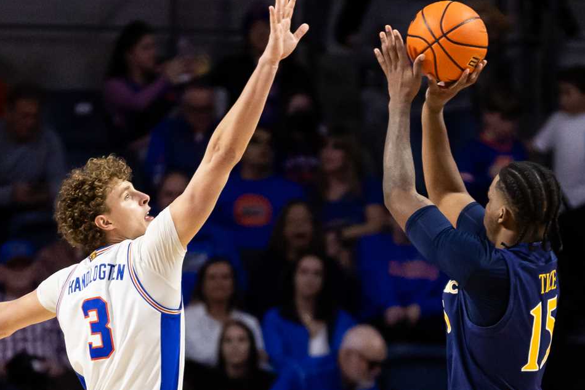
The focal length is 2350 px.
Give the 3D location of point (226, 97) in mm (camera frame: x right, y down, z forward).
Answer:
(-516, -758, 18341)

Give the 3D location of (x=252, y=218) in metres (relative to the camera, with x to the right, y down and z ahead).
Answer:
(-0.29, 0.17, 17.06)

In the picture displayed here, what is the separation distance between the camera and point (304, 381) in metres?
14.6

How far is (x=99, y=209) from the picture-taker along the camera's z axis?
26.6ft

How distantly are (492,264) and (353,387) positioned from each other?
278 inches

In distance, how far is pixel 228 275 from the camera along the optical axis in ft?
50.0

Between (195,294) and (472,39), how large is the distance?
6.65 meters

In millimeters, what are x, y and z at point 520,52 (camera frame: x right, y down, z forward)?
(1989, -1243, 20597)

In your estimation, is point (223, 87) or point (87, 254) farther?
point (223, 87)

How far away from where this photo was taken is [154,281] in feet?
24.9

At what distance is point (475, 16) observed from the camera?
30.6ft

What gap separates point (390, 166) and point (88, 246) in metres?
1.10

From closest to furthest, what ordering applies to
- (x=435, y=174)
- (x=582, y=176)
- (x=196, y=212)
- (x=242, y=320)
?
(x=196, y=212)
(x=435, y=174)
(x=242, y=320)
(x=582, y=176)

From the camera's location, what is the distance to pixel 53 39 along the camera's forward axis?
66.3ft

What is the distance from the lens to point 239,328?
48.7 feet

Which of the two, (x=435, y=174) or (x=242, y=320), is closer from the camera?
(x=435, y=174)

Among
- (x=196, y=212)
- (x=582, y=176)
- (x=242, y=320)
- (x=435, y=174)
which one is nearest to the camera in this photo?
(x=196, y=212)

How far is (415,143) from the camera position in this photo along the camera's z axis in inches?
713

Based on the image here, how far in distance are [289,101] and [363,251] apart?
2.05 meters

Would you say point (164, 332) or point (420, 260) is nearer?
point (164, 332)

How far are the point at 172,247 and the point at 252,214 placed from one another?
31.4ft

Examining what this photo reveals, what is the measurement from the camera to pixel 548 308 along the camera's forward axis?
26.5 ft

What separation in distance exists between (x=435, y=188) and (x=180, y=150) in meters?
8.91
